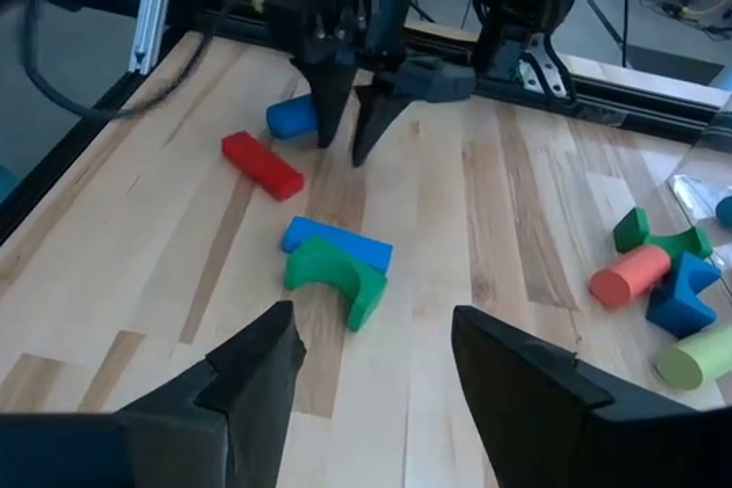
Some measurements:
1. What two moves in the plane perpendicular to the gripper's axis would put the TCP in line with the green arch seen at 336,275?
Go 0.5 in to the left and 2.7 in down.
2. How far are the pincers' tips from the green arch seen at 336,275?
That's about 7.4 in.
